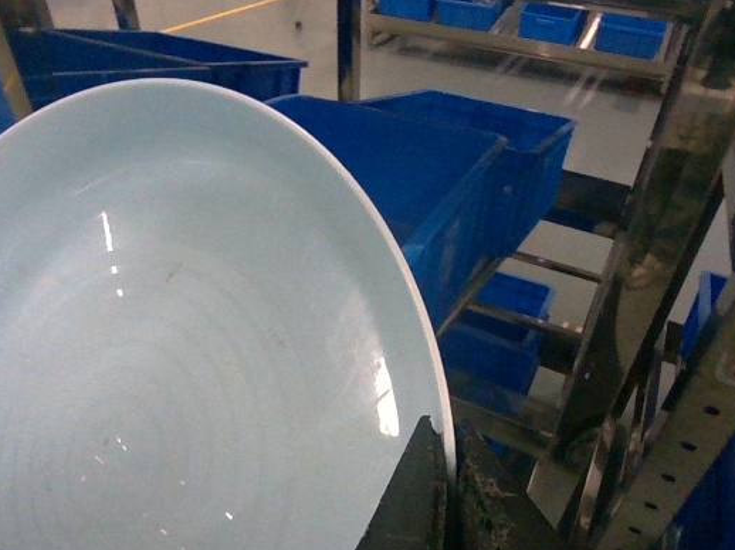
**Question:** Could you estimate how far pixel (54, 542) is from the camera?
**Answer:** roughly 136mm

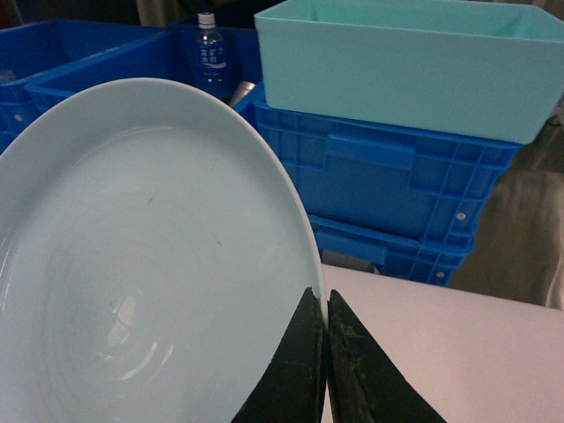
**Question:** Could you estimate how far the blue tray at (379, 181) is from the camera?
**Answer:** roughly 451mm

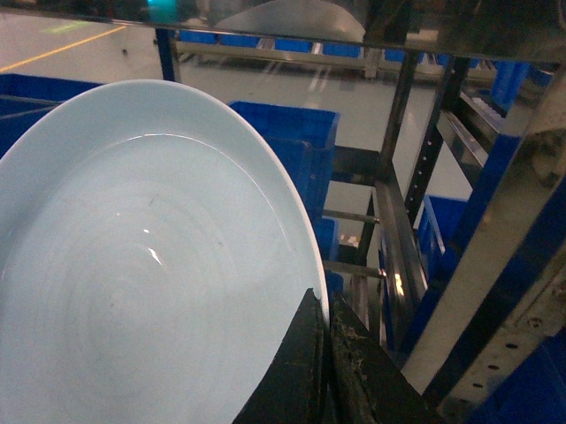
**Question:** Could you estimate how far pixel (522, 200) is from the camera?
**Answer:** roughly 248mm

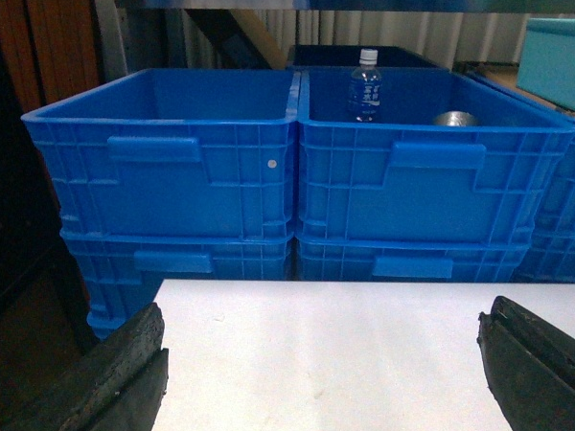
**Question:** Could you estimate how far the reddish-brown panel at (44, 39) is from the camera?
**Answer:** roughly 768mm

